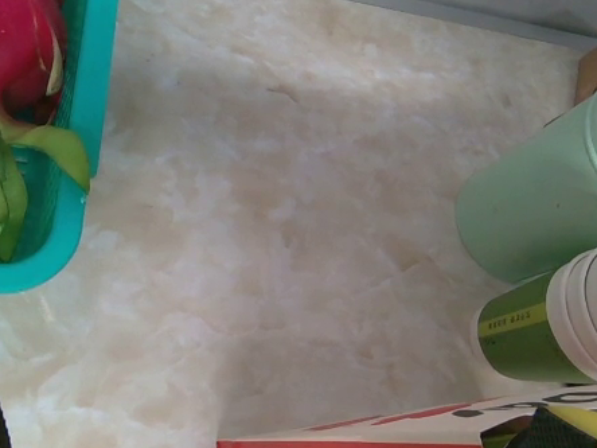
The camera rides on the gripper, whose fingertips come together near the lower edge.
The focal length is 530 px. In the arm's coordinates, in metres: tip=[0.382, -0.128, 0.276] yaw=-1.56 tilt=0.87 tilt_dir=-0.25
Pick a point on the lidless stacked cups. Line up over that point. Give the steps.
Lidless stacked cups: at (594, 312)
Going straight down, the gripper lands at: (139, 438)
Error right in the picture ~ 0.230 m
Error up in the picture ~ 0.067 m
Picture right, in the arm's axes = (cos(yaw), sin(yaw)) = (cos(-1.56), sin(-1.56)) = (0.011, -1.000)
Picture up, in the arm's axes = (-sin(yaw), cos(yaw)) = (1.000, 0.011)
Move = error right * picture right + error up * picture up = 0.230 * (0.011, -1.000) + 0.067 * (1.000, 0.011) = (0.070, -0.229) m
Goal = tip + move = (0.382, -0.128) + (0.070, -0.229) = (0.452, -0.357) m
Distance to move = sqrt(0.070**2 + (-0.229)**2) = 0.239 m
Lined up before moving (within 0.02 m)? 0.239 >= 0.02, so no
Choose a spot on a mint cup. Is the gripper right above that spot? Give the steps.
Mint cup: at (541, 198)
Going straight down, the gripper lands at: (139, 438)
Error right in the picture ~ 0.249 m
Error up in the picture ~ 0.156 m
Picture right, in the arm's axes = (cos(yaw), sin(yaw)) = (cos(-1.56), sin(-1.56)) = (0.011, -1.000)
Picture up, in the arm's axes = (-sin(yaw), cos(yaw)) = (1.000, 0.011)
Move = error right * picture right + error up * picture up = 0.249 * (0.011, -1.000) + 0.156 * (1.000, 0.011) = (0.159, -0.247) m
Goal = tip + move = (0.382, -0.128) + (0.159, -0.247) = (0.541, -0.375) m
Distance to move = sqrt(0.159**2 + (-0.247)**2) = 0.294 m
Lined up (within 0.02 m)? 0.294 >= 0.02, so no
